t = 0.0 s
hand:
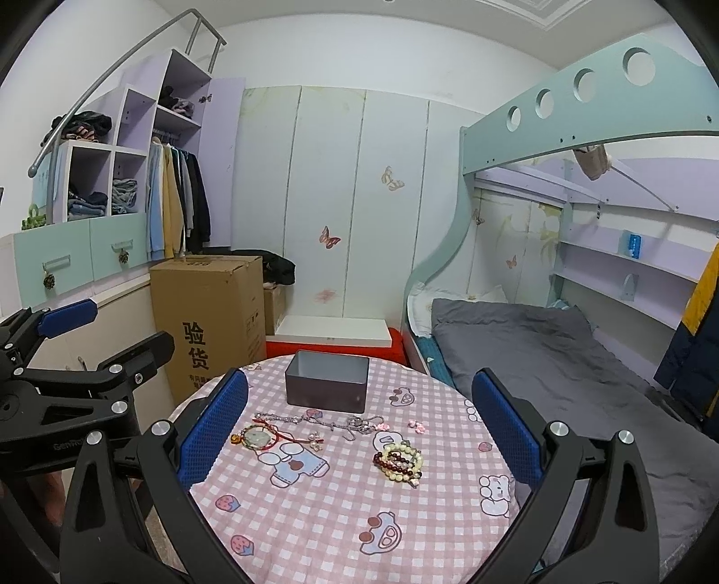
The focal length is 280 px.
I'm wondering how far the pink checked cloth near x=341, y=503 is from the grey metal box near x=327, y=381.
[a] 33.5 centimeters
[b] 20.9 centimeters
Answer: b
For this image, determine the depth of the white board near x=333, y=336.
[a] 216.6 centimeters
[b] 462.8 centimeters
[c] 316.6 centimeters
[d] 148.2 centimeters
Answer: d
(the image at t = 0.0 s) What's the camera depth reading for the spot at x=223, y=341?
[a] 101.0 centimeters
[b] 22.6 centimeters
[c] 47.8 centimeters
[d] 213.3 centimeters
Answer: a
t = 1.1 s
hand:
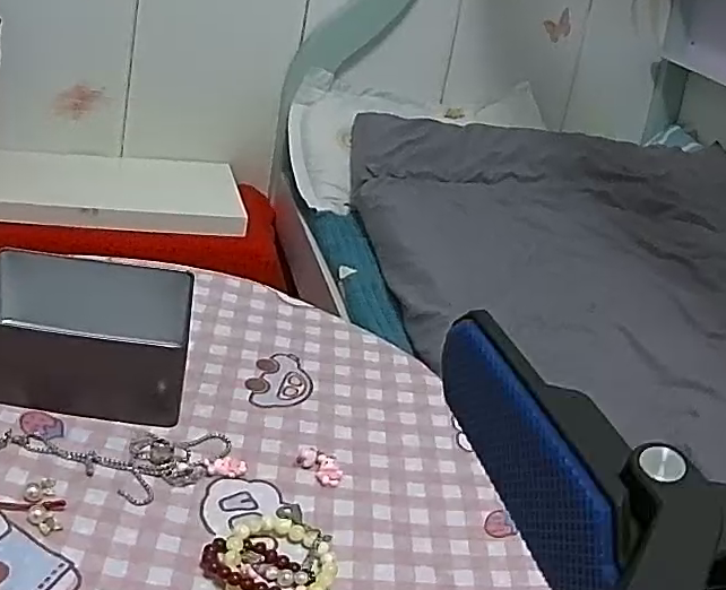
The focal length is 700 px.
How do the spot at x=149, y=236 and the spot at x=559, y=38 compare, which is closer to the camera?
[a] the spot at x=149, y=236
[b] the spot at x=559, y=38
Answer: a
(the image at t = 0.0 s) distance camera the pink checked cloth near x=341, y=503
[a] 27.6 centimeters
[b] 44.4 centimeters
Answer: a
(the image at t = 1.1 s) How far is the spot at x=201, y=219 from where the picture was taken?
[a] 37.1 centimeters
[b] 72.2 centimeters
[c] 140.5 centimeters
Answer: c
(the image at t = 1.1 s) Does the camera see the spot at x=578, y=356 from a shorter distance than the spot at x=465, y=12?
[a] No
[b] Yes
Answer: b
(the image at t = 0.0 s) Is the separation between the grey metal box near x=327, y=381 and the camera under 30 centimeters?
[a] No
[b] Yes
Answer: a
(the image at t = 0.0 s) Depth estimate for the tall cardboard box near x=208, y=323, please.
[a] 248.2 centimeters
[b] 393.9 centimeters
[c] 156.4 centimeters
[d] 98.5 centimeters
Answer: d
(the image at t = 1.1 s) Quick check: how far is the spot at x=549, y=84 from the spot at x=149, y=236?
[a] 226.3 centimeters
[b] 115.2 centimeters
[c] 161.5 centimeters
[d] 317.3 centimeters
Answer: b
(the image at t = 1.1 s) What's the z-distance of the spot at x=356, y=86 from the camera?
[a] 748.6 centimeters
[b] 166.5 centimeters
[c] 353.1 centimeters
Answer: b
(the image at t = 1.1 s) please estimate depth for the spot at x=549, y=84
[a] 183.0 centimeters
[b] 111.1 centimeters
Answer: a
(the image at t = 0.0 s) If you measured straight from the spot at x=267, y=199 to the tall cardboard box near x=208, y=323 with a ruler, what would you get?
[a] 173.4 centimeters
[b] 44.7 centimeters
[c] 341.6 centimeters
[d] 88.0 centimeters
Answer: d
